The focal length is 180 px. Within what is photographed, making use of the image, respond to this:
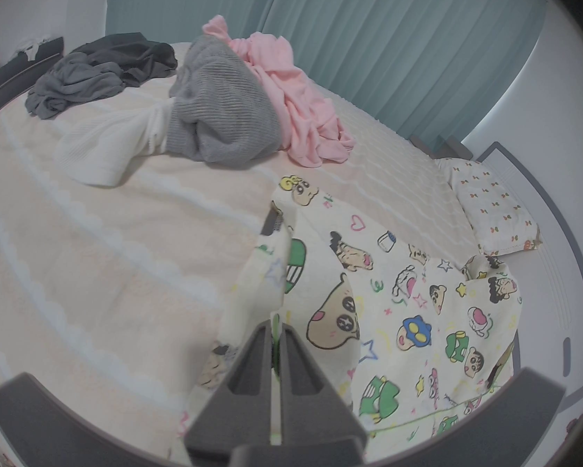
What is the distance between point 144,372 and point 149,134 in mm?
211

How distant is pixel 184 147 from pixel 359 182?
273 millimetres

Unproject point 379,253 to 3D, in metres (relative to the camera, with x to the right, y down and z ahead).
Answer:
(0.109, 0.025, 0.213)

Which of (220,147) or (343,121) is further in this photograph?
(343,121)

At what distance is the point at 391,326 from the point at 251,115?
0.840 ft

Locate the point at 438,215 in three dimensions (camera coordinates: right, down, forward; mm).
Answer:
(414, -48, 429)

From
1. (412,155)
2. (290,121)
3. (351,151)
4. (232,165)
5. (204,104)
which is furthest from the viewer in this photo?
(412,155)

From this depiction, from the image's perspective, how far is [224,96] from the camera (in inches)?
5.51

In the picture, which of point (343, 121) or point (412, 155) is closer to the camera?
point (343, 121)

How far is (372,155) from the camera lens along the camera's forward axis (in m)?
0.427

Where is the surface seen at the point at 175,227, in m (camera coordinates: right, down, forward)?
(-0.095, -0.005, 0.131)

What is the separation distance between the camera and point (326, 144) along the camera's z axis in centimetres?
27.9

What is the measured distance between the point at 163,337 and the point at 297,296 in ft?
0.321

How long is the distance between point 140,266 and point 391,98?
1.559m

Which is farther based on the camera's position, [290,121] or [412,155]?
[412,155]

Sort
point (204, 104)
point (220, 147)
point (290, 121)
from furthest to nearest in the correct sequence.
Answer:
point (290, 121), point (220, 147), point (204, 104)

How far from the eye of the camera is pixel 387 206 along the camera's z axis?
0.299 m

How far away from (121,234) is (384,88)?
1525 mm

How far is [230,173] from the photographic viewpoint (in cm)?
18.8

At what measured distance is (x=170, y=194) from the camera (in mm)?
143

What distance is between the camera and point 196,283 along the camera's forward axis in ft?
0.384

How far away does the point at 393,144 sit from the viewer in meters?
0.644

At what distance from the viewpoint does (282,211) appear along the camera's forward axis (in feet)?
0.582
